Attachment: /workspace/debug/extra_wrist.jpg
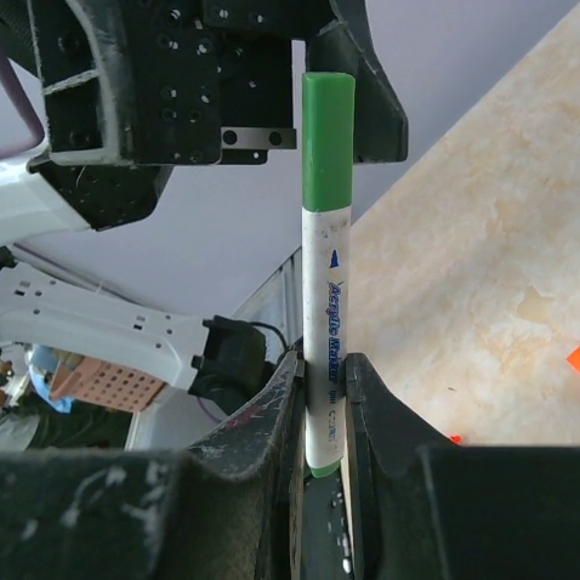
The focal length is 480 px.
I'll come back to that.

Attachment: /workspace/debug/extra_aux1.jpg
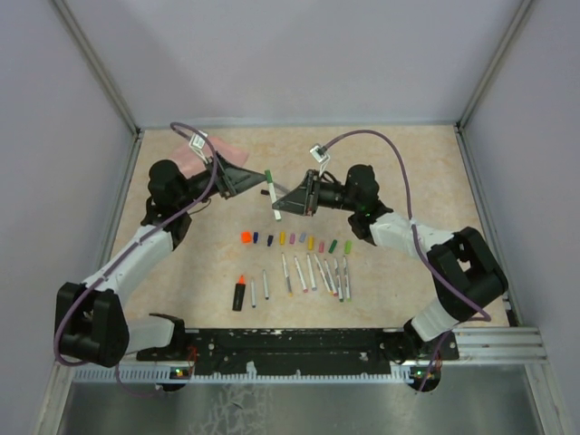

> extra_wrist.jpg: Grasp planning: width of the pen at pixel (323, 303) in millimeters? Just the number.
12
